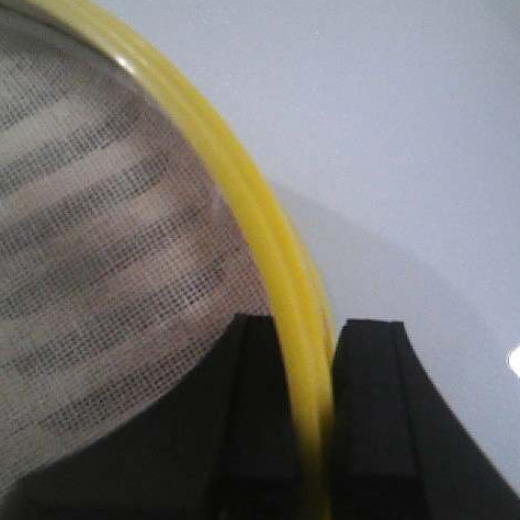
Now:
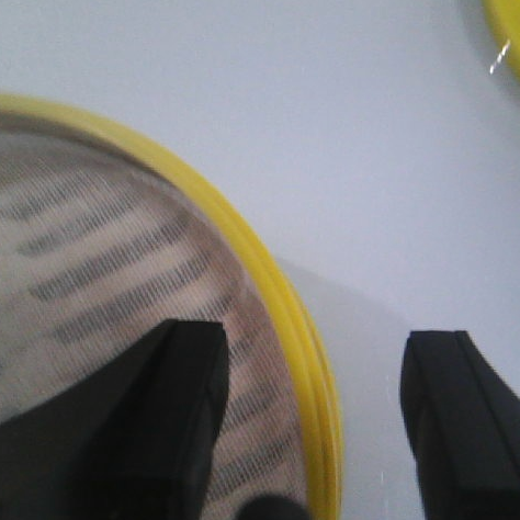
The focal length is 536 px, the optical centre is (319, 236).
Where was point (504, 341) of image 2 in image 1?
[503, 273]
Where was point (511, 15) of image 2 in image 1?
out of view
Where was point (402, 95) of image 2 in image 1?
out of view
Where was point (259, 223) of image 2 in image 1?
[239, 139]
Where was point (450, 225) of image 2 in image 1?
[451, 146]
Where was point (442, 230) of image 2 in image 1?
[442, 152]
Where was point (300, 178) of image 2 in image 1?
[286, 90]
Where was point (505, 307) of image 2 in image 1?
[506, 237]
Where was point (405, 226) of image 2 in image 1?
[401, 146]
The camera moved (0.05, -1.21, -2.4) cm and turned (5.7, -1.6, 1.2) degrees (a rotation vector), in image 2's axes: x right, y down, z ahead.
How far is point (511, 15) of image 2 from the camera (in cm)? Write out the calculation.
In image 1: out of view, so can't triangulate
Depth ≈ 27.2 cm
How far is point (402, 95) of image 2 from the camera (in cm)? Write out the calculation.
In image 1: out of view, so can't triangulate
Depth ≈ 28.7 cm
